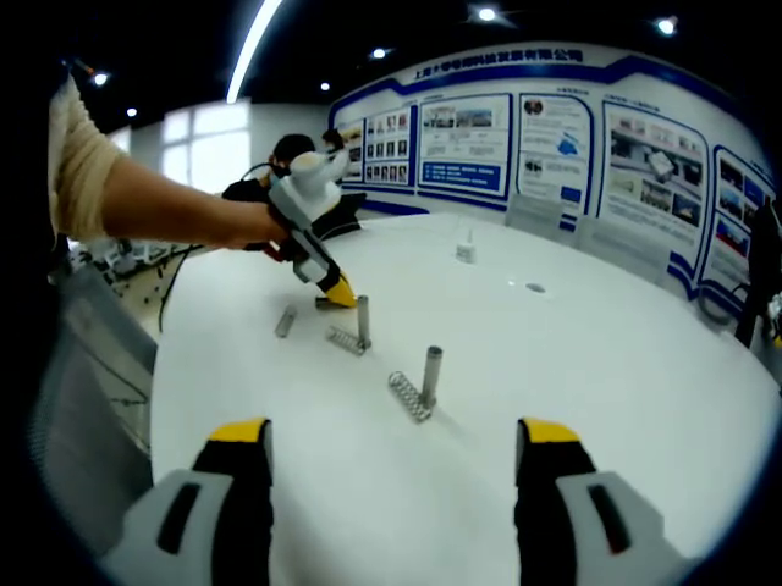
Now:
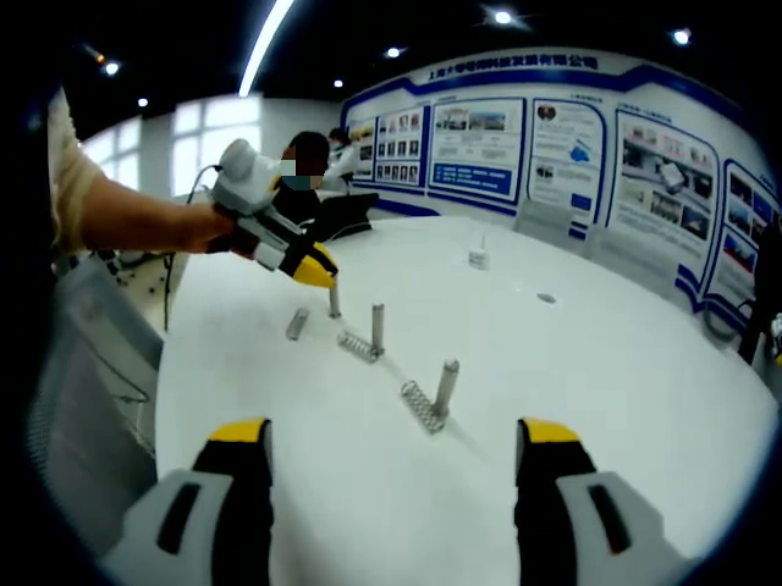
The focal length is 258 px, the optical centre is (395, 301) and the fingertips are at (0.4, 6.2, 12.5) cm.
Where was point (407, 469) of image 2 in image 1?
[396, 458]
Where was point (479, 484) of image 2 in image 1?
[470, 472]
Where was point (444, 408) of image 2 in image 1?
[431, 396]
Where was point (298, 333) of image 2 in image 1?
[287, 331]
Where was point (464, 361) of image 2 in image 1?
[449, 350]
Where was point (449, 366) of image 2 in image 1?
[431, 353]
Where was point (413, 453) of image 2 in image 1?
[403, 444]
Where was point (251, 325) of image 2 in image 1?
[241, 323]
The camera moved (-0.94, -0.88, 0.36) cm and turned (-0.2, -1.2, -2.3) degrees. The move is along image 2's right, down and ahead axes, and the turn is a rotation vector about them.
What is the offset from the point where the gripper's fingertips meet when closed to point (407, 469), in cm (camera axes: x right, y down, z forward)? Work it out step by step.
Match in image 1: (396, 458)
Lens distortion: too large to triangulate
Estimated depth ≈ 15.6 cm
Right of the camera ≈ 0.9 cm
Down from the camera ≈ 12.0 cm
Offset = (right, down, depth) - fingertips = (0.9, 12.0, 15.6) - (0.4, 6.2, 12.5) = (0.5, 5.8, 3.1) cm
Between the fingers? no
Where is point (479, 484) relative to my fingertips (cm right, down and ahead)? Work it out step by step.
Match in image 1: (470, 472)
Lens distortion: too large to triangulate
Estimated depth ≈ 14.3 cm
Right of the camera ≈ 6.0 cm
Down from the camera ≈ 13.1 cm
Offset = (right, down, depth) - fingertips = (6.0, 13.1, 14.3) - (0.4, 6.2, 12.5) = (5.6, 6.9, 1.8) cm
Between the fingers? no
